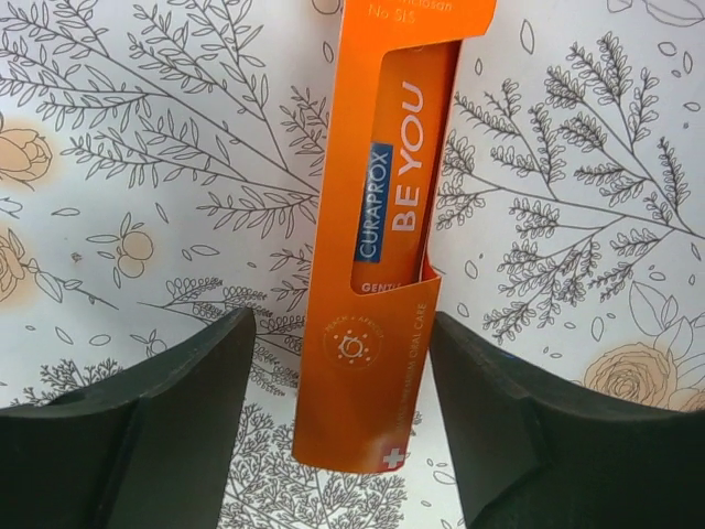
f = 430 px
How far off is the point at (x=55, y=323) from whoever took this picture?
It's roughly 0.147 meters from the lens.

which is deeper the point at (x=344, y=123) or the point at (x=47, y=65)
The point at (x=47, y=65) is further away.

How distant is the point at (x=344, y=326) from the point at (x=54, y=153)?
The distance is about 0.105 meters.

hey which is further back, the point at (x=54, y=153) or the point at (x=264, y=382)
The point at (x=264, y=382) is further.

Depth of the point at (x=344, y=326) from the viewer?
Somewhere near 0.120 meters.

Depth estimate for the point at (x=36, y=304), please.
Roughly 0.145 meters.

